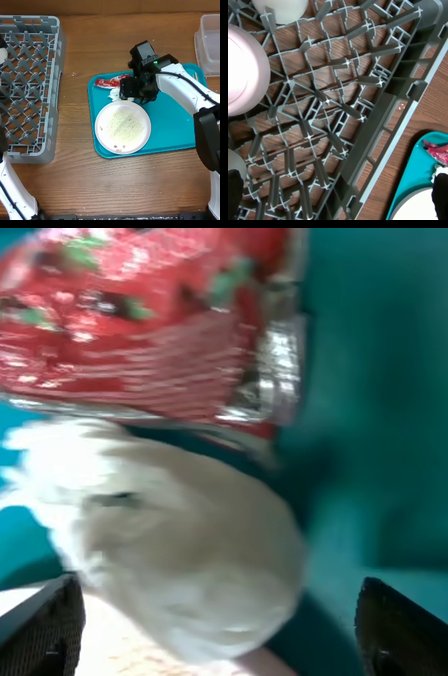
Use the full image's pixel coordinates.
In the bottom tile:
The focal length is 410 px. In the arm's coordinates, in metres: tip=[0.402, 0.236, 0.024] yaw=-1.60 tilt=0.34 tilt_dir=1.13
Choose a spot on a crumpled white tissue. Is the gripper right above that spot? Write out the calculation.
Crumpled white tissue: pixel (172, 539)
Spot straight below the gripper: (216, 598)
Gap right in the image: about -0.010 m
Gap up in the image: about 0.015 m
Image right, in the arm's axes = (cos(yaw), sin(yaw)) = (cos(-1.60), sin(-1.60)) = (-0.029, -1.000)
Image up, in the arm's axes = (-sin(yaw), cos(yaw)) = (1.000, -0.029)
Move = gap right * image right + gap up * image up = -0.010 * (-0.029, -1.000) + 0.015 * (1.000, -0.029) = (0.015, 0.010) m
Goal = tip + move = (0.402, 0.236) + (0.015, 0.010) = (0.417, 0.246) m
Distance to move = sqrt(0.015^2 + 0.010^2) = 0.018 m
Lined up (within 0.02 m)? 0.018 < 0.02, so yes
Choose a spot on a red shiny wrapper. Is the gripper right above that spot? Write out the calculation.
Red shiny wrapper: pixel (98, 314)
Spot straight below the gripper: (216, 598)
Gap right in the image: about -0.033 m
Gap up in the image: about 0.064 m
Image right, in the arm's axes = (cos(yaw), sin(yaw)) = (cos(-1.60), sin(-1.60)) = (-0.029, -1.000)
Image up, in the arm's axes = (-sin(yaw), cos(yaw)) = (1.000, -0.029)
Move = gap right * image right + gap up * image up = -0.033 * (-0.029, -1.000) + 0.064 * (1.000, -0.029) = (0.065, 0.031) m
Goal = tip + move = (0.402, 0.236) + (0.065, 0.031) = (0.467, 0.267) m
Distance to move = sqrt(0.065^2 + 0.031^2) = 0.072 m
Lined up (within 0.02 m)? 0.072 >= 0.02, so no
